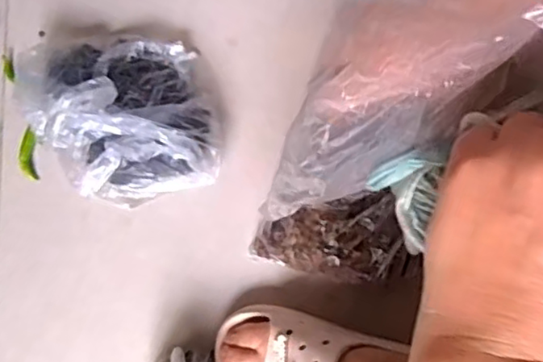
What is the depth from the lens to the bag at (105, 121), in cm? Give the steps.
Opposite edges: (26, 121), (218, 121)
True span across the line of sight ≈ 19.5 cm
Span in the image = 218 − 26 = 192 px
Focal length ≈ 630 px
Distance from the camera = focal length × true span / span in the image = 630 × 19.5 / 192 = 64.0 cm
